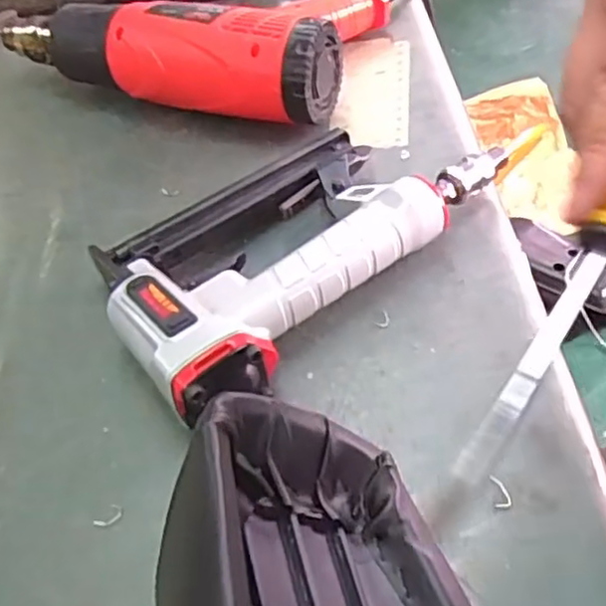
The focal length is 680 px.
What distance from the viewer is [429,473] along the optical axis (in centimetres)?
31.1

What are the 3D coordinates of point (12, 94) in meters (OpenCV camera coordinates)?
(-0.234, -0.169, 0.557)

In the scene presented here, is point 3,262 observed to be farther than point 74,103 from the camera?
No

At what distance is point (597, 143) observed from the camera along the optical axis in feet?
0.730

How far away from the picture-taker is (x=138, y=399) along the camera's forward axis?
0.356 m

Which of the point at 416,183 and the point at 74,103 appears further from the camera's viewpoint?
the point at 74,103

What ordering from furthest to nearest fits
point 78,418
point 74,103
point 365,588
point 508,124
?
point 508,124, point 74,103, point 78,418, point 365,588

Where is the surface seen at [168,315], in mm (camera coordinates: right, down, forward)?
(-63, 6, 324)

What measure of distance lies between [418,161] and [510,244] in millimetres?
95

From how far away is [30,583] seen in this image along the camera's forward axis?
0.969ft

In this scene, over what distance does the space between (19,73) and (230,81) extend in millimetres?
229

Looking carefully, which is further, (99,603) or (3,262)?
(3,262)

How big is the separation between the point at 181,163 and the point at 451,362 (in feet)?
0.805

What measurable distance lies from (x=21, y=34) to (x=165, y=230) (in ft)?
0.856

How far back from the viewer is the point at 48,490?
325 mm

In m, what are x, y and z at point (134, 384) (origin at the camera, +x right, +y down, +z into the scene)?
(-0.088, 0.043, 0.363)

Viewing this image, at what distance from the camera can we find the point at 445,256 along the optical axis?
39.5 centimetres

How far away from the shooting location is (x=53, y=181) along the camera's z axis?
47.9cm

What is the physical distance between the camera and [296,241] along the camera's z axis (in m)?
0.423

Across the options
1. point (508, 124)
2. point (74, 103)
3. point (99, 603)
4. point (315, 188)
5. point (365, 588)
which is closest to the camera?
point (365, 588)

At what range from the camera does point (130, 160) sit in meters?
0.486

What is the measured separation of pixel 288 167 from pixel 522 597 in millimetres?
271

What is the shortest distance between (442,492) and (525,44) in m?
1.959
